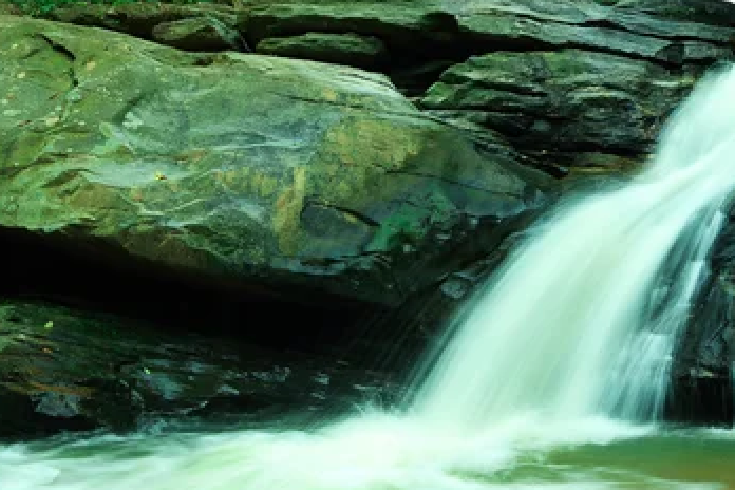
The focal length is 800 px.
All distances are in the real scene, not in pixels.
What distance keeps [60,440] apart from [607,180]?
4.82 meters

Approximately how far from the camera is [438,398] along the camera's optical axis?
583 cm

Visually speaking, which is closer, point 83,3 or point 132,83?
point 132,83

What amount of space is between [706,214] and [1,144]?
525cm

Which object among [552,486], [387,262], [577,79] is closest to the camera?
[552,486]

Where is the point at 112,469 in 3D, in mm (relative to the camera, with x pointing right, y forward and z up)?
(-1414, 4566, -1256)

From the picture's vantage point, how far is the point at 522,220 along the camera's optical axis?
6402 millimetres

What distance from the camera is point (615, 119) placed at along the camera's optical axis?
7.43 meters

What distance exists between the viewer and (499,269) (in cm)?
626

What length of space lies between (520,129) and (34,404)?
4584 mm

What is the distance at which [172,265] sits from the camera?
5.53 metres

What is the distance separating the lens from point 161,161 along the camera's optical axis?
5.91 meters

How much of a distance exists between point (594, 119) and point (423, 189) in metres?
2.38

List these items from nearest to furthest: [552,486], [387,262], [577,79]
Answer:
[552,486]
[387,262]
[577,79]

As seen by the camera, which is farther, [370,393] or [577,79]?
[577,79]

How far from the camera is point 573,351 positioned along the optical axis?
580 centimetres

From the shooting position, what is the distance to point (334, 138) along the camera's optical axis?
19.8 ft

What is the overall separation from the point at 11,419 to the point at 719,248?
500 centimetres

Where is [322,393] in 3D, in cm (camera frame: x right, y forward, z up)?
(-33, 593, -110)

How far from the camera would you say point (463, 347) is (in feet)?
19.7

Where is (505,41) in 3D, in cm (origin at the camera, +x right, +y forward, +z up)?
(135, 776, 198)

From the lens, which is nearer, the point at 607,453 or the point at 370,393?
the point at 607,453

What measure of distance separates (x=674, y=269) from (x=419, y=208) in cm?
195
